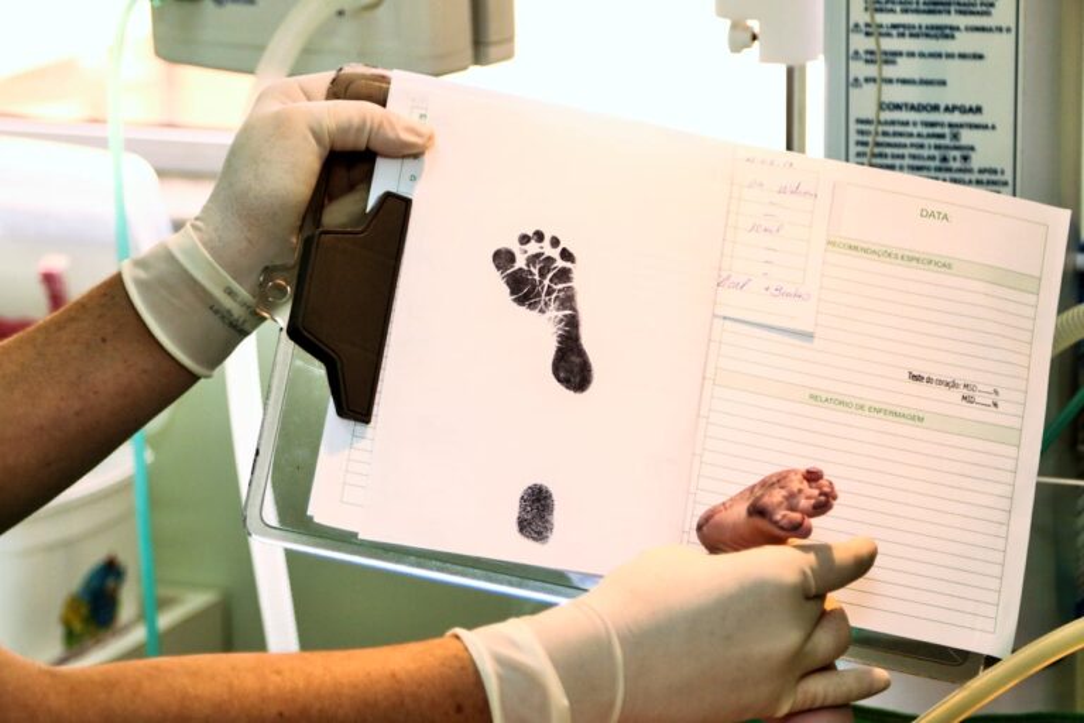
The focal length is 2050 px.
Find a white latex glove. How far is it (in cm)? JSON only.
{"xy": [254, 216], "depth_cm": 94.9}
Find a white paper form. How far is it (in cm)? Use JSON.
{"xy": [508, 349], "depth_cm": 91.5}
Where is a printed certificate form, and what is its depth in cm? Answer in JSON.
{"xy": [705, 356], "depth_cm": 91.3}
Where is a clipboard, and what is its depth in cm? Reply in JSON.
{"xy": [352, 397], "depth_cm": 91.2}
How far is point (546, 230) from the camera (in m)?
0.92
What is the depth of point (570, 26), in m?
1.23
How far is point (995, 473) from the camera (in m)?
0.90
